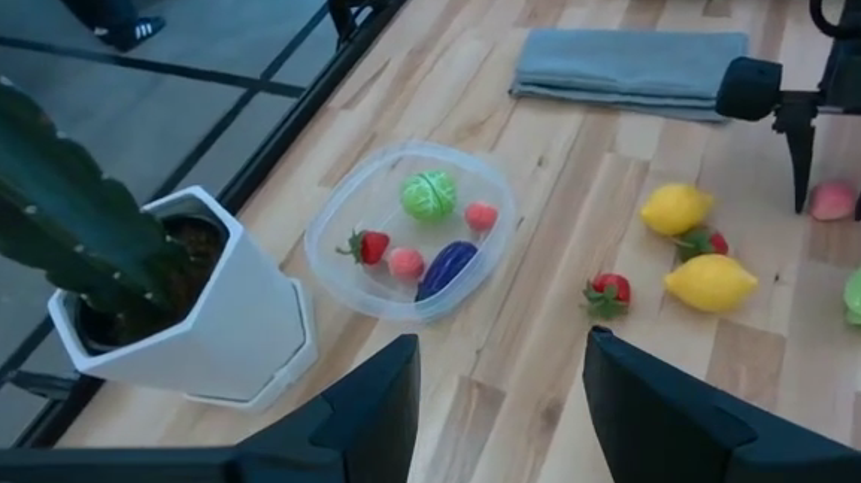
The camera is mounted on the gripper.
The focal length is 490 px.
Measured only along the gripper's pointing direction, how far away from the fingertips is the red strawberry at (367, 240) (inches)?
About 12.7 inches.
Before grasping the red strawberry at (367, 240), does the gripper need to go left?
Yes
How much more must the gripper move forward for its fingers to be level with the green cabbage-like ball at (427, 199) (inches)?
The green cabbage-like ball at (427, 199): 13.2 inches.
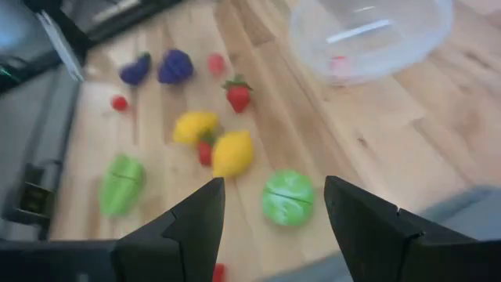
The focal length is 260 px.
Measured only along the gripper's pointing direction, how far away from the fingertips is the fruit at (287, 194) (inches)?
About 4.0 inches.
Before grasping the yellow lemon at (233, 148), does the gripper need to go left?
Yes
How much more must the gripper move forward for its fingers to be level with the yellow lemon at (233, 148) (inches)?
The yellow lemon at (233, 148): 6.4 inches.
